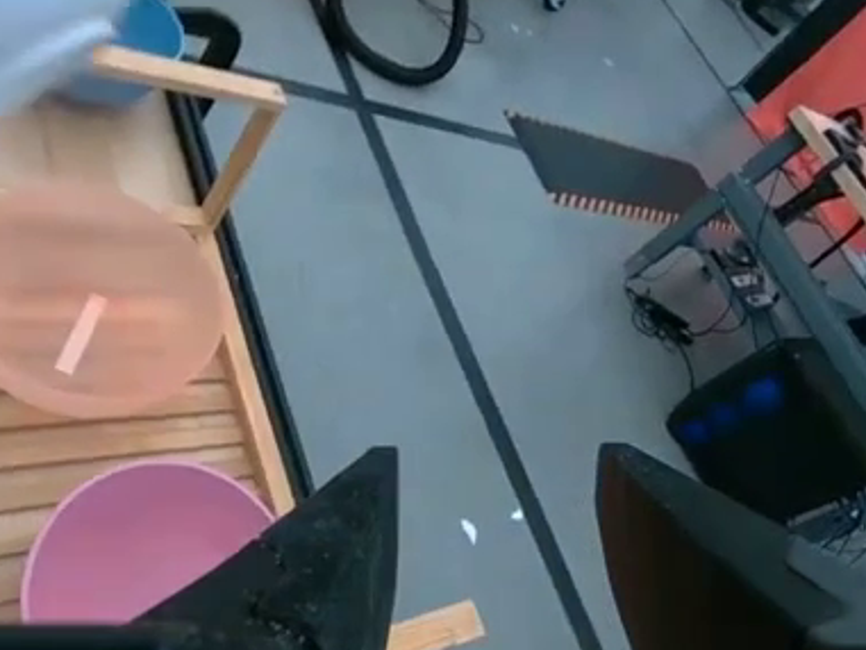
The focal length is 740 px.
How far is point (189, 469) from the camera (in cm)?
43.8
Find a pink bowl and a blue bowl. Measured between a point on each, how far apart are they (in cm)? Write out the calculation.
Pink bowl: pixel (155, 521), depth ≈ 44.1 cm
Blue bowl: pixel (151, 32), depth ≈ 65.3 cm
Offset in the image plane ≈ 39.6 cm
Depth offset = 65.3 - 44.1 = 21.2 cm
Total distance = √(offset in the image plane² + depth offset²) = √(39.6² + 21.2²) = 44.9 cm
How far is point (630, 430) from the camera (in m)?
2.281
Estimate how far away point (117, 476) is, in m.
0.412
